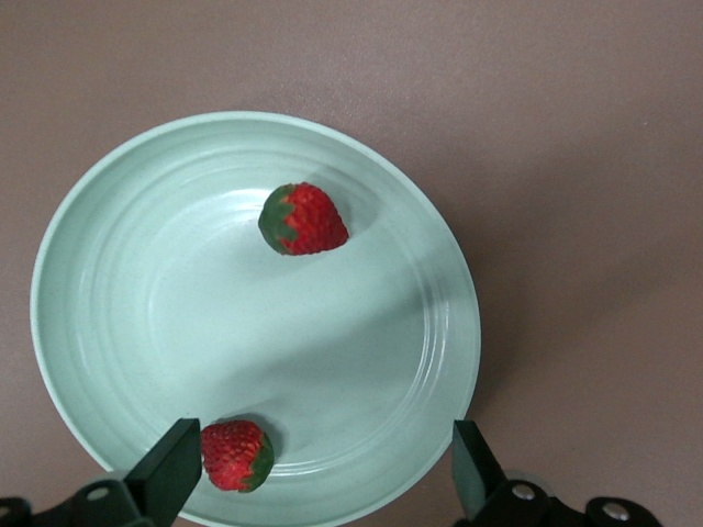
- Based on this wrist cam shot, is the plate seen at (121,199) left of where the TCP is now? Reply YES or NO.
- YES
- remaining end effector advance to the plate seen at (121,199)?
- About 1.1 in
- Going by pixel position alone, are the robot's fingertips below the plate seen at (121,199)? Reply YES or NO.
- YES
